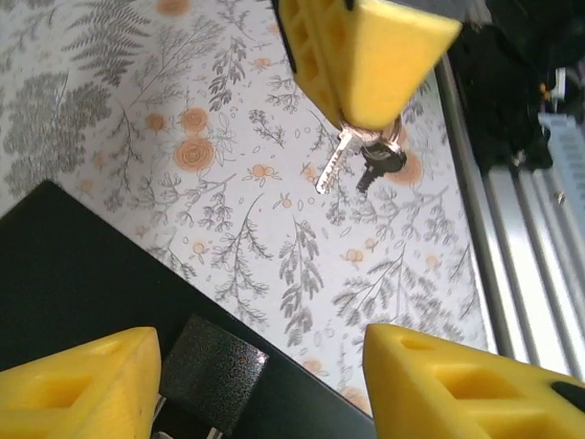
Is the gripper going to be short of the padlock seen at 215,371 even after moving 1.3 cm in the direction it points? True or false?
True
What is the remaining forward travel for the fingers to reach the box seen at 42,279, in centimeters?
~6.3 cm
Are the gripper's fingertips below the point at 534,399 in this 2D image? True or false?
False
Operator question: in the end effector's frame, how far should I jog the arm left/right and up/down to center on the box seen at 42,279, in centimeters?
Left: 8.8 cm, down: 3.1 cm
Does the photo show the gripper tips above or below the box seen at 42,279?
Below
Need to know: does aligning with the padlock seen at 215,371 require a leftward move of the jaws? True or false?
True
